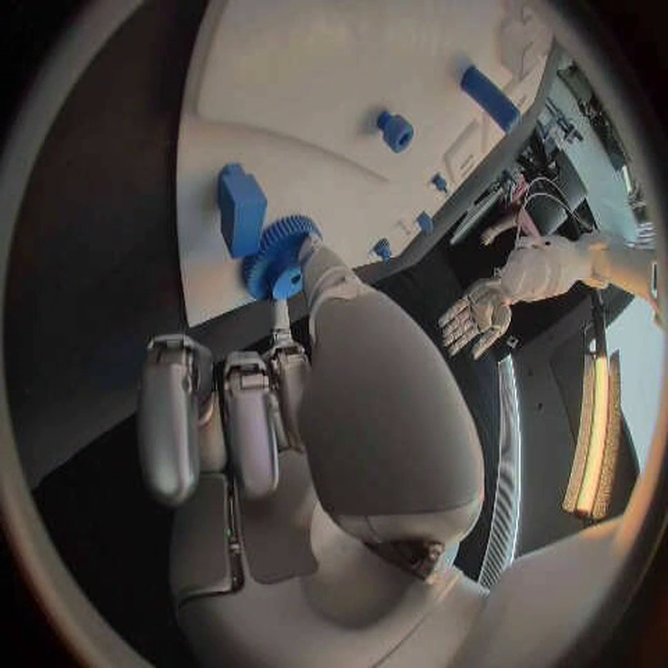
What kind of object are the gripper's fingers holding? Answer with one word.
Gear

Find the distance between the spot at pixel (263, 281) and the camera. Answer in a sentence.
The distance from the camera to the spot at pixel (263, 281) comes out to 12 cm.

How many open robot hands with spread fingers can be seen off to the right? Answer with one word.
One

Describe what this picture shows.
A wrist camera view shows a grey robotic hand pinching a blue gear by a white surface with other blue parts on it, while another robot hand is open at the right.

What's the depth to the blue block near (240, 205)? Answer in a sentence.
The estimated depth of the blue block near (240, 205) from the camera is 5 cm.

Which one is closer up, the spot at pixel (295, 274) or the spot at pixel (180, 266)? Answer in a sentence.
Between the spot at pixel (295, 274) and the spot at pixel (180, 266), the one that comes first in depth is the spot at pixel (180, 266).

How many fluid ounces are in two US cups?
16 fluid ounces

